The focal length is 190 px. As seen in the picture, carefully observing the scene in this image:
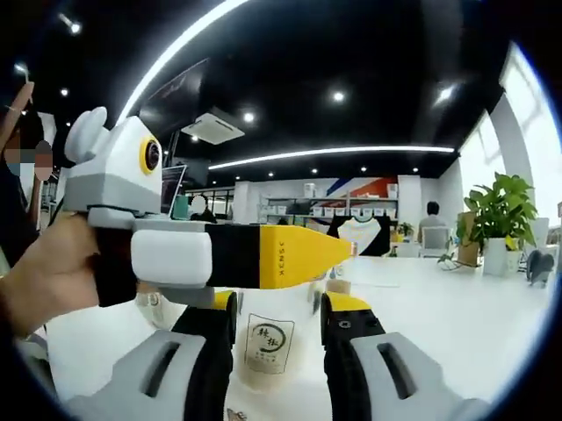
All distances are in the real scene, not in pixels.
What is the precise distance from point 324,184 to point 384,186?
1.830 meters

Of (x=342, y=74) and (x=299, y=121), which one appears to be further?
(x=299, y=121)

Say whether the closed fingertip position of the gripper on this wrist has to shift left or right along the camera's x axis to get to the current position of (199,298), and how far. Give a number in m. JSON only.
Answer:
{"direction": "left", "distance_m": 0.047}

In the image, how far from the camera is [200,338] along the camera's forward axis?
0.054 metres

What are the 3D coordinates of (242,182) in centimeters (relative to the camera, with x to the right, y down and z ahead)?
(-120.0, -91.7, 609.0)

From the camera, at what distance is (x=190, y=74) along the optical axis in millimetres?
599

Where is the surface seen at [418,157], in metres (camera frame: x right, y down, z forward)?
(3.672, -1.389, 3.704)

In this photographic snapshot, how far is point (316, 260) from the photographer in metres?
0.077

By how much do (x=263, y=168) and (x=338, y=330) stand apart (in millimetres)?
5863

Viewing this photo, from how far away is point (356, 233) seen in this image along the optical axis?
1130mm

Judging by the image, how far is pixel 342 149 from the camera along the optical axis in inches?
142.20

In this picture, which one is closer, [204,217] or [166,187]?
[166,187]

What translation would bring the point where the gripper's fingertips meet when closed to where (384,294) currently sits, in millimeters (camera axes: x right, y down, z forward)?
(231, 138, 216)

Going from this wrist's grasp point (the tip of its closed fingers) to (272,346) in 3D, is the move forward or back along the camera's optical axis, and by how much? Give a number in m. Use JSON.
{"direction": "back", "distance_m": 0.037}

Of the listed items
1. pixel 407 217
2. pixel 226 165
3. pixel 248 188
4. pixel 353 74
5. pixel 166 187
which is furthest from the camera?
pixel 248 188

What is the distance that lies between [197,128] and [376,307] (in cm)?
355.5

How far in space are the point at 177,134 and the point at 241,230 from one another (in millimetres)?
968

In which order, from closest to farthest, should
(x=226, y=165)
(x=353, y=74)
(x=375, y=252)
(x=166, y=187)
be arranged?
(x=166, y=187), (x=375, y=252), (x=353, y=74), (x=226, y=165)

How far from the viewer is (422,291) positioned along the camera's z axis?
1.047ft

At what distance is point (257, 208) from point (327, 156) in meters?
2.643

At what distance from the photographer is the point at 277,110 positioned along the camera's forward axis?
2975 mm

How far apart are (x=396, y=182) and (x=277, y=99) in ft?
12.883

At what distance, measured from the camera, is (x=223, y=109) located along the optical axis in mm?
2894

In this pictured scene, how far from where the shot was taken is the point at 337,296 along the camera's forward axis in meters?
0.094

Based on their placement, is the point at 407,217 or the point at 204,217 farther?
the point at 407,217

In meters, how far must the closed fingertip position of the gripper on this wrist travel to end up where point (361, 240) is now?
1.086

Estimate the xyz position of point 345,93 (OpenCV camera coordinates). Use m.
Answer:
(1.036, -1.812, 2.320)
